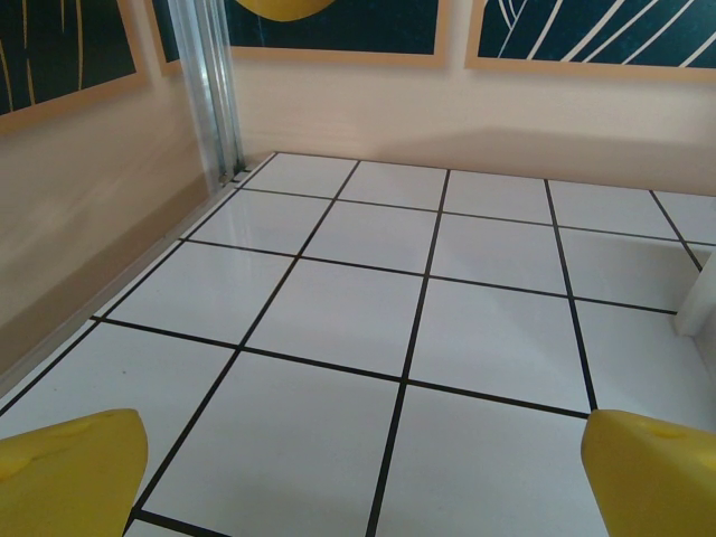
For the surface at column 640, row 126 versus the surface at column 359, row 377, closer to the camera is the surface at column 359, row 377.
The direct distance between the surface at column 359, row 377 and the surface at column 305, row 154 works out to thirty-four centimetres.
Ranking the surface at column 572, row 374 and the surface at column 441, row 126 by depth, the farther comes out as the surface at column 441, row 126.
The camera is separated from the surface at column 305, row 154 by fifty-two centimetres.
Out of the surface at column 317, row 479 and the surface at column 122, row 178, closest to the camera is the surface at column 317, row 479.
